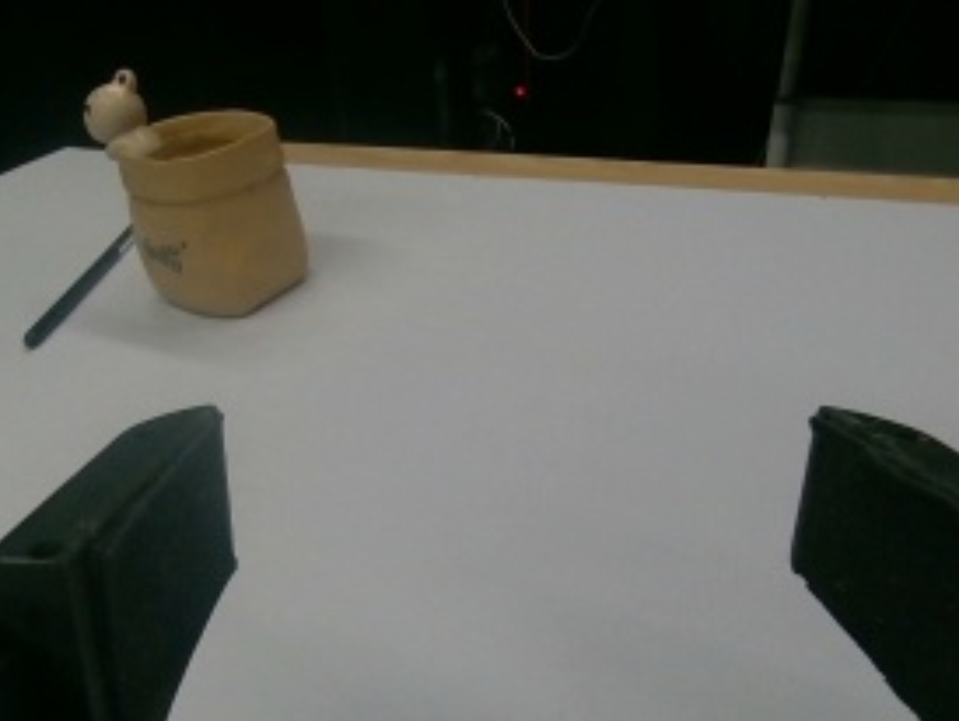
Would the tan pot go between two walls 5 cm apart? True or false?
false

